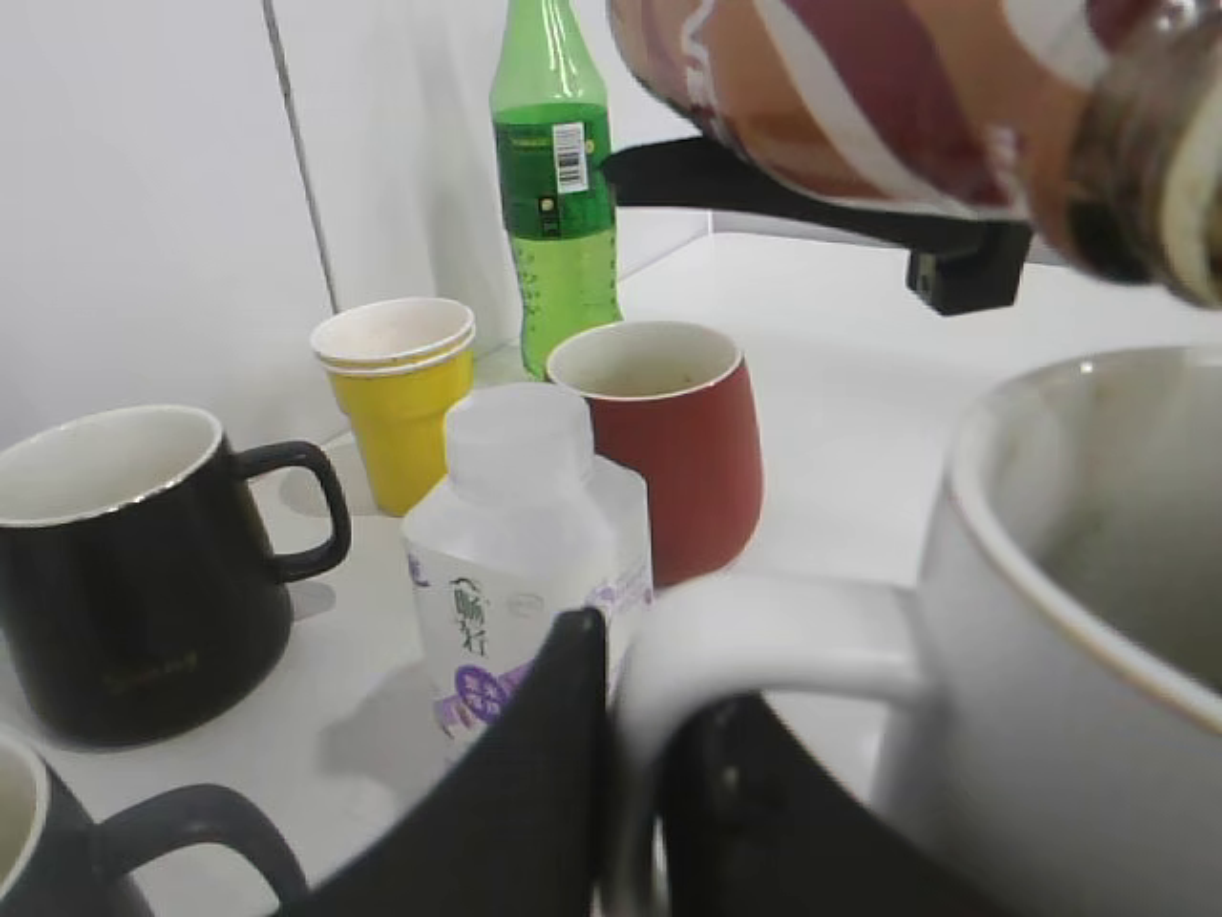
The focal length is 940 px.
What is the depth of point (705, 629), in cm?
8.5
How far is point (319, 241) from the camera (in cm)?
48.6
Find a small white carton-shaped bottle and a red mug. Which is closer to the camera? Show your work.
Small white carton-shaped bottle: pixel (526, 554), depth ≈ 23.7 cm
Red mug: pixel (659, 440), depth ≈ 33.7 cm
Comparison: 23.7 < 33.7
Closer: small white carton-shaped bottle
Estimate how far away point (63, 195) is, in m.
0.380
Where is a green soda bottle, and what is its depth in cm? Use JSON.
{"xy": [556, 182], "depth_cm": 47.4}
